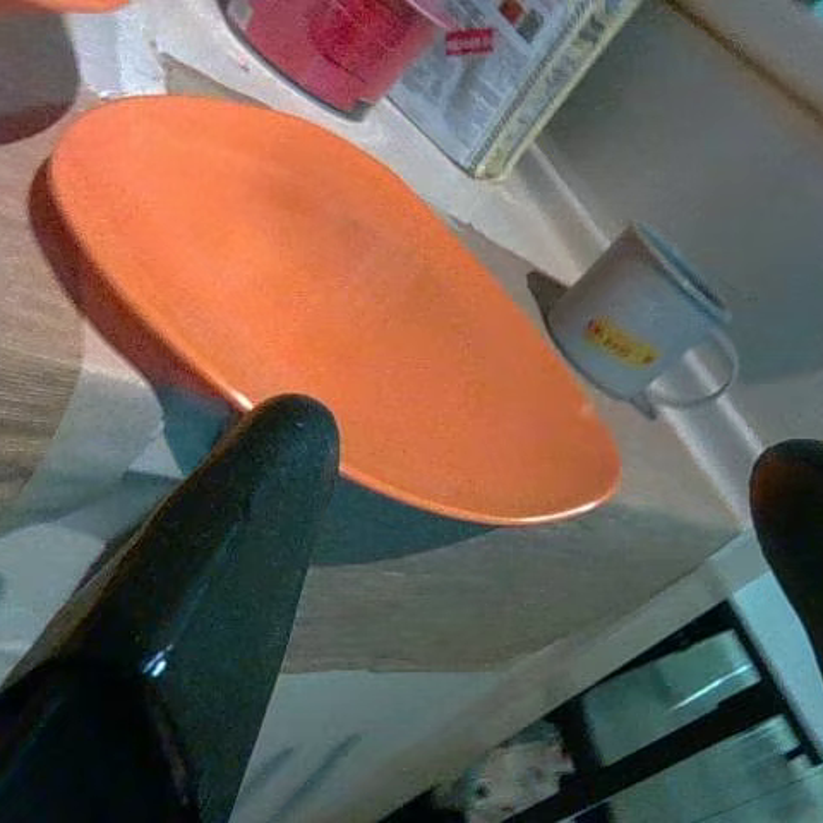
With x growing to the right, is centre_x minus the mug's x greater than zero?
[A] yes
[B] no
[B] no
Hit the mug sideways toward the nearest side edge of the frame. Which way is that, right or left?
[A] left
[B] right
[B] right
